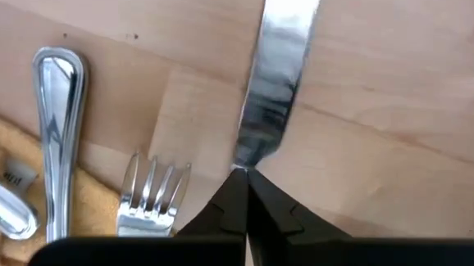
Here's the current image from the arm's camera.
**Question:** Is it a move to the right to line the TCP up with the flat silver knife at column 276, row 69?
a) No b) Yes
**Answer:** b

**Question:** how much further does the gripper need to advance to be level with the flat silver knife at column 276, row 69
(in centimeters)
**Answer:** 1.8 cm.

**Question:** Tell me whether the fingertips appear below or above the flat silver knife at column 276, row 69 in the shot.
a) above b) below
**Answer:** b

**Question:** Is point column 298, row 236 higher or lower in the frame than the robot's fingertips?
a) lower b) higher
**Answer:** a

